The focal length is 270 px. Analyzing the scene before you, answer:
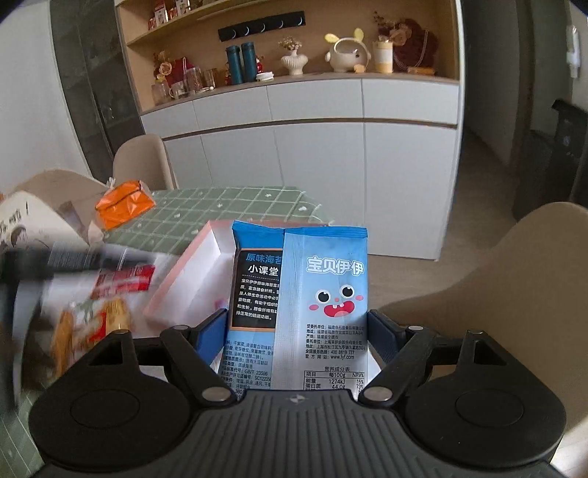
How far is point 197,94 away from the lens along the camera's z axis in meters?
1.19

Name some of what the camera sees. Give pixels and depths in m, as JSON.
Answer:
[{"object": "green checked tablecloth", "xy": [221, 206], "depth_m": 0.593}, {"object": "pink box", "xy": [184, 276], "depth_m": 0.372}, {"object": "beige chair", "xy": [515, 294], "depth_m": 0.369}, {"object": "orange foil bag", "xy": [123, 204], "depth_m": 0.606}]

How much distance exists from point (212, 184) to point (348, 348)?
4.925ft

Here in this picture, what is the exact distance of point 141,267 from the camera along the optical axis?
1.491 ft

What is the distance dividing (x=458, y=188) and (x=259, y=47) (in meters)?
1.82

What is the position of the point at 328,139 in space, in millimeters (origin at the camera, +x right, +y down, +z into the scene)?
(147, -488, 1159)

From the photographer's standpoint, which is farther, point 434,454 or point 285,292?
point 285,292

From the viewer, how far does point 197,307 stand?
0.38 meters

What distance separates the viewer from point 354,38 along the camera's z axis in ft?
3.21

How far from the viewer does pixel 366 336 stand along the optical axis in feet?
0.41

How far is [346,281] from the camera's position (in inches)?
5.24

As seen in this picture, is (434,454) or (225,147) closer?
(434,454)

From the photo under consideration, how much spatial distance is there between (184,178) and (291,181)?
26.21 inches

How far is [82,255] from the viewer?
510 mm

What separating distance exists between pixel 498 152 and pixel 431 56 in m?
1.88

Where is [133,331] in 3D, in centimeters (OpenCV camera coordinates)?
(-24.4, 12.5, 34.6)

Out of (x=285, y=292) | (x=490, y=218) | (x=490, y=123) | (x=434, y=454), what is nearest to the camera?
(x=434, y=454)

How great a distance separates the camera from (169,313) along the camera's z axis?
13.28 inches
